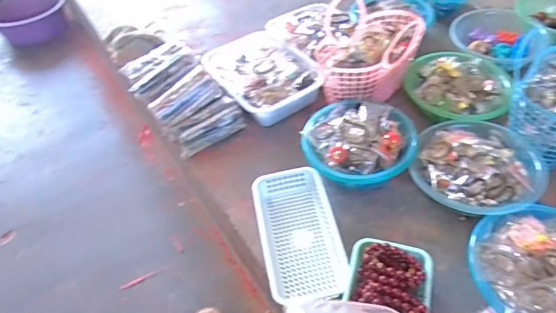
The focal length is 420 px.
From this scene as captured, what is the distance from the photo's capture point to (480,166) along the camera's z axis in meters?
0.735

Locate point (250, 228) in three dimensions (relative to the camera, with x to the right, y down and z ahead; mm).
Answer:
(-52, 140, 814)

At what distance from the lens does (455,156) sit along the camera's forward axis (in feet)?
2.478

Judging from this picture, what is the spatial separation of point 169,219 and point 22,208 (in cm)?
39.8

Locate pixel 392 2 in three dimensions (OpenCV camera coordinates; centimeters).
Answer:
(32.3, -43.1, 115.2)

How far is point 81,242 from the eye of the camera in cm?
110.2

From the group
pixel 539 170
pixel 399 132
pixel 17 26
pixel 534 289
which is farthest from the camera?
pixel 17 26

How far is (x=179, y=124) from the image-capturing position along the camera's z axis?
0.953 metres

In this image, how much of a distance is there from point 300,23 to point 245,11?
0.948 ft

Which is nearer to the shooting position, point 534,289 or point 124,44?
point 534,289

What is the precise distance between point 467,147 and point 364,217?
0.240 meters

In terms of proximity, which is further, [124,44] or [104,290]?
[124,44]

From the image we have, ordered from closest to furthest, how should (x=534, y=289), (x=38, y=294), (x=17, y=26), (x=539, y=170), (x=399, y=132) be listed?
(x=534, y=289) < (x=539, y=170) < (x=399, y=132) < (x=38, y=294) < (x=17, y=26)

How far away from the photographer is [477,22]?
3.561 ft

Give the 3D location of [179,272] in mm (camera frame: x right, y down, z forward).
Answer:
(-217, 260, 951)

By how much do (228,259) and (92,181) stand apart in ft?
1.742

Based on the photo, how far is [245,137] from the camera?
970 mm

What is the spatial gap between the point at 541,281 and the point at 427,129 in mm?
369

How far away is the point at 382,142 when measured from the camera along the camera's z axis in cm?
78.3

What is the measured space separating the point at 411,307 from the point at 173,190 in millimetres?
704

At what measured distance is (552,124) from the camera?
71.1 centimetres

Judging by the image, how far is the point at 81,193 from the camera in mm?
1220
